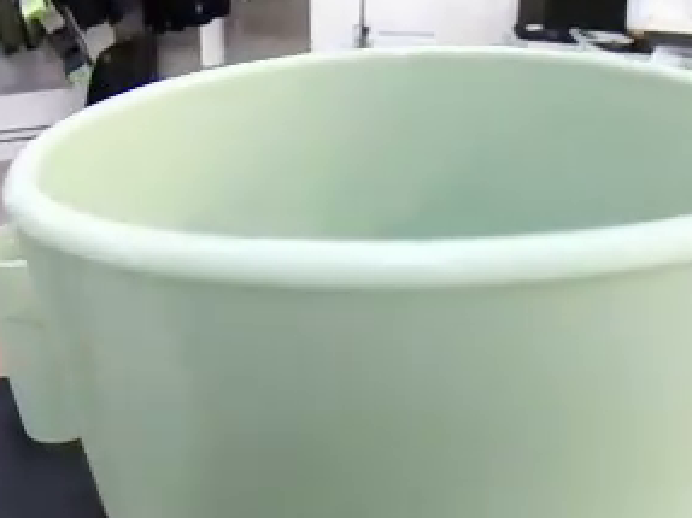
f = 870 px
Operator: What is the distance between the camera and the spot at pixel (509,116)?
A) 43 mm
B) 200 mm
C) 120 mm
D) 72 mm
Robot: C) 120 mm
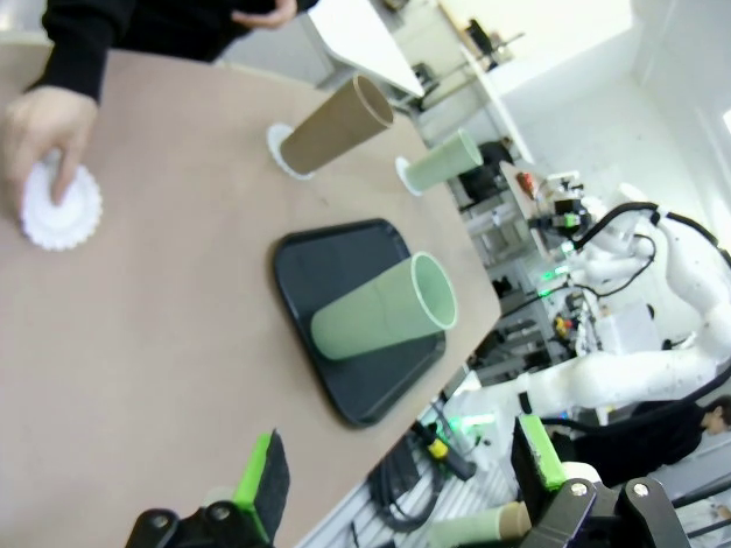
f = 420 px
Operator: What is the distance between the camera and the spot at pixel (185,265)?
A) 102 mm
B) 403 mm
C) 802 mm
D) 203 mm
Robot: B) 403 mm
